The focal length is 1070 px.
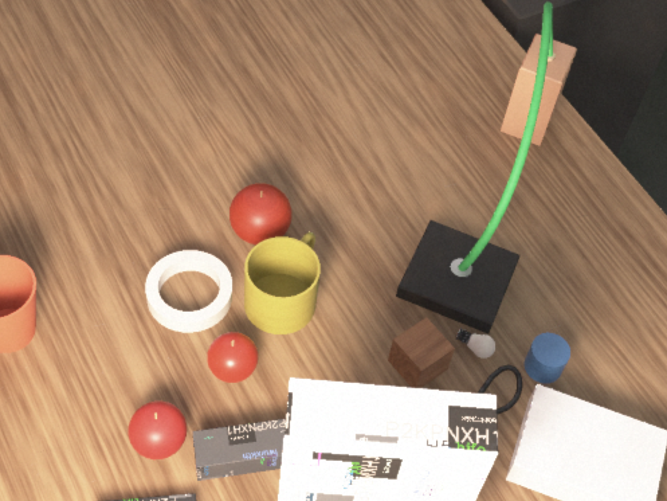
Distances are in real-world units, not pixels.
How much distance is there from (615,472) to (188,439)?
0.486m

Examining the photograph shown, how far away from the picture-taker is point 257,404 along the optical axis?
1.263 m

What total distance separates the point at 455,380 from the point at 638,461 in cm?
23.4

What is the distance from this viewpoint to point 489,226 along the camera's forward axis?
1306 mm

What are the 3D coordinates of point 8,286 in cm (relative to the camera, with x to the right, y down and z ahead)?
(-38.3, 4.3, 127.9)

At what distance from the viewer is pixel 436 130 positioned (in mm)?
1534

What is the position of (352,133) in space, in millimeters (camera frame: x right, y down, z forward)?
(27, -167, 1518)

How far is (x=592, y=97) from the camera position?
2.010 m

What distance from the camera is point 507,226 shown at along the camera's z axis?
1444 mm

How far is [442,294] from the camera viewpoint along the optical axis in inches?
52.77

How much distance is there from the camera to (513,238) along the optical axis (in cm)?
143.3

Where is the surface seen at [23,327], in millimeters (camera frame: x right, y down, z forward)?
(-355, 87, 1240)

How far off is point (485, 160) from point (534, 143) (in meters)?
0.083

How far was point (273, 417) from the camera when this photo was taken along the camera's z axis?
1.255 meters

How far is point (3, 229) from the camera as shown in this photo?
4.520 feet

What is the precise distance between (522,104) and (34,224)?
2.226ft
